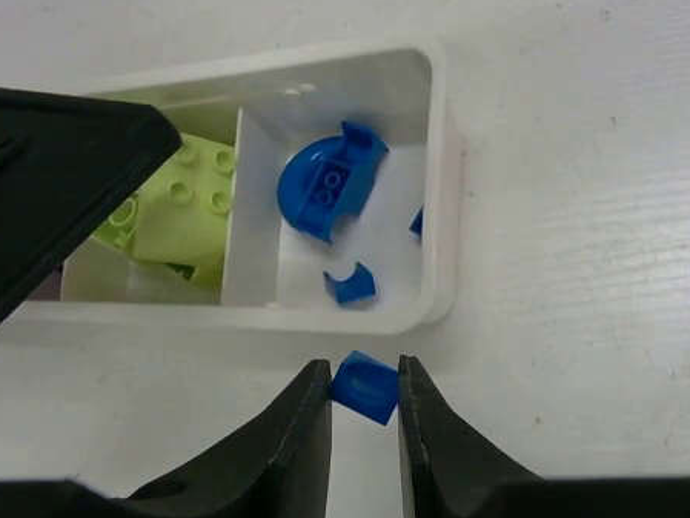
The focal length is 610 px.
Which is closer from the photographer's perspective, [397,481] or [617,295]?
[617,295]

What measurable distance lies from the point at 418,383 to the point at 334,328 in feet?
0.24

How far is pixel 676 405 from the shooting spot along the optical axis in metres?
0.20

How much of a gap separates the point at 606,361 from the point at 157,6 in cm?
28.9

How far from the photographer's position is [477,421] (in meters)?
0.23

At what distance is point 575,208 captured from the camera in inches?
8.95

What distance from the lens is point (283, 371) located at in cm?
26.7

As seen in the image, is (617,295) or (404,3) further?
(404,3)

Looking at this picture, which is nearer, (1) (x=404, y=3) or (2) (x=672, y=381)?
(2) (x=672, y=381)

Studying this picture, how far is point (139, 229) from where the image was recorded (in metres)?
0.24

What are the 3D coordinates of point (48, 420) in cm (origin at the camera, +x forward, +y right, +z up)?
(32.0, -15.4, -8.4)

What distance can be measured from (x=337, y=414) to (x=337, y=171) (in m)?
0.10

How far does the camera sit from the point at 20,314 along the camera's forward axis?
0.823ft

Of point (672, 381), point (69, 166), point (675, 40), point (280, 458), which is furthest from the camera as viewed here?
point (675, 40)

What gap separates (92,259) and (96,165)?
5.99 inches

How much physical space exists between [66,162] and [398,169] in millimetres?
143

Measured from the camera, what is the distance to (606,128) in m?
0.23

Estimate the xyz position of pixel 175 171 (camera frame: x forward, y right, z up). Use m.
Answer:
(0.231, -0.062, 0.032)

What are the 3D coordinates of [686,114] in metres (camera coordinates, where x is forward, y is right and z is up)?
(0.217, 0.125, 0.053)

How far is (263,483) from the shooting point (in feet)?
0.26

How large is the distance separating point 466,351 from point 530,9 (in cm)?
14.2

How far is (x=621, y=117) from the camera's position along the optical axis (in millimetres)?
226

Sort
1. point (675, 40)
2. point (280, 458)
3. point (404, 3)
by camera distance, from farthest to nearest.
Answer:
point (404, 3) → point (675, 40) → point (280, 458)
